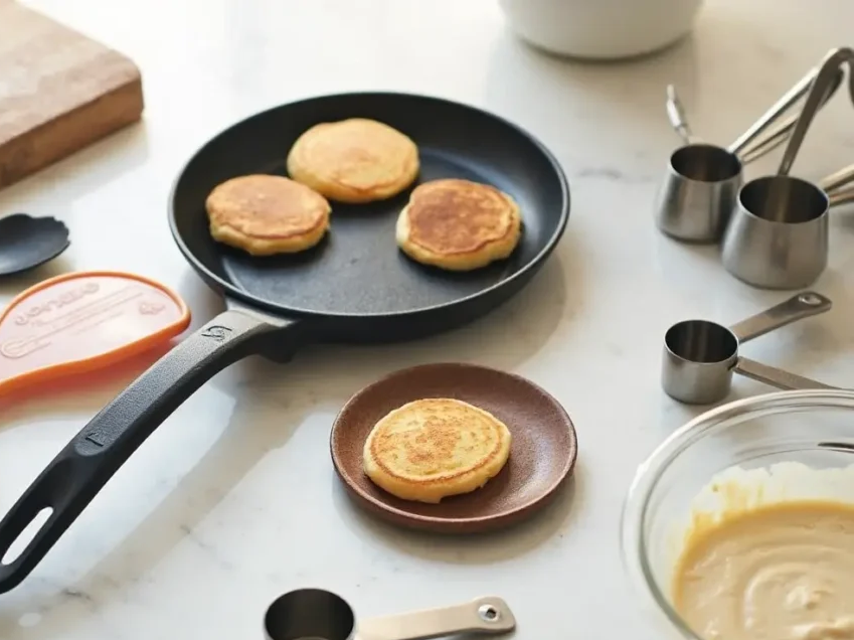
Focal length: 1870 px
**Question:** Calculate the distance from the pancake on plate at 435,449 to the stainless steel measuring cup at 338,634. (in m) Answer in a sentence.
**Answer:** The direct distance between the pancake on plate at 435,449 and the stainless steel measuring cup at 338,634 works out to 0.138 m.

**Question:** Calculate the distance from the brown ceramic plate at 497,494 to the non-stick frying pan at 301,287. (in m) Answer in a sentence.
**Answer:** The direct distance between the brown ceramic plate at 497,494 and the non-stick frying pan at 301,287 works out to 0.240 m.

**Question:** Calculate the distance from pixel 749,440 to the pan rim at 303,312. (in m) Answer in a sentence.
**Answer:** The direct distance between pixel 749,440 and the pan rim at 303,312 works out to 0.293 m.

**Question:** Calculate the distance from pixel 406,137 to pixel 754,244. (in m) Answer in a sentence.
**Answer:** The direct distance between pixel 406,137 and pixel 754,244 works out to 0.287 m.

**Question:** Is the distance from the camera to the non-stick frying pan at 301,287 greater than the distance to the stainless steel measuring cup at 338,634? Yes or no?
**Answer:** Yes.

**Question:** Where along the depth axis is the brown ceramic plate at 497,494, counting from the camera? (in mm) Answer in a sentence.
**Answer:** The camera is separated from the brown ceramic plate at 497,494 by 1101 mm.

